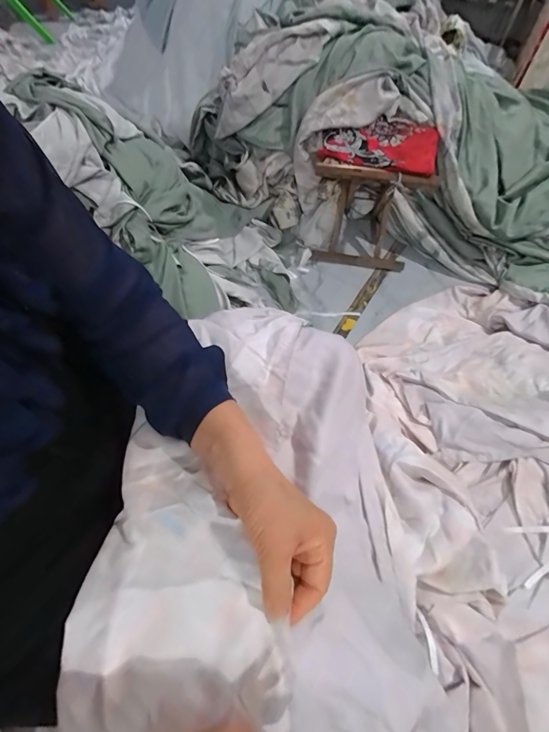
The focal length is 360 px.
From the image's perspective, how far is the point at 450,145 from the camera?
989 millimetres

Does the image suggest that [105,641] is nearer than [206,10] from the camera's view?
Yes

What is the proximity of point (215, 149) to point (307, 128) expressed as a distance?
41.4cm

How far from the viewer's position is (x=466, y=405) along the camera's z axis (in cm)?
77.0

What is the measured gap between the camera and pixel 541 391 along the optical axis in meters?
0.814

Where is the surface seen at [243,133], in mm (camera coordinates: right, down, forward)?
(-95, -701, 1074)

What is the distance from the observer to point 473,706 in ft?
1.768

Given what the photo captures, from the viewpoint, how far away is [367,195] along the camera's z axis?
1103 mm

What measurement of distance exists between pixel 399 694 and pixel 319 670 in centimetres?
6.4

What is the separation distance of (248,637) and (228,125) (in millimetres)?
1256

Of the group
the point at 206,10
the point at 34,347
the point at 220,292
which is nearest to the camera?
the point at 34,347

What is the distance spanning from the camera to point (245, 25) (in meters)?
1.128

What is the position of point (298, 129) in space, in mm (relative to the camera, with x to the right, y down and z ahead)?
(67, -675, 1014)

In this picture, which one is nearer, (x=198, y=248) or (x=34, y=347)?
(x=34, y=347)

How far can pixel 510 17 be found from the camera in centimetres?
185.7

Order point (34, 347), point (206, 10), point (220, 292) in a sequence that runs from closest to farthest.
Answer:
point (34, 347) < point (220, 292) < point (206, 10)

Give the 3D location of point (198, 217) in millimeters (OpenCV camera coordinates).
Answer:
(-215, -420, 1009)

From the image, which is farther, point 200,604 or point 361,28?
point 361,28

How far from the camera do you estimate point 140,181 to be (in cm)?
84.0

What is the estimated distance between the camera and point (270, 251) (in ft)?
3.637

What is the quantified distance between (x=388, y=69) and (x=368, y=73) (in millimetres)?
58

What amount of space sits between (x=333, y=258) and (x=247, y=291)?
0.320 m

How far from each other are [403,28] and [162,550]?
1.410m
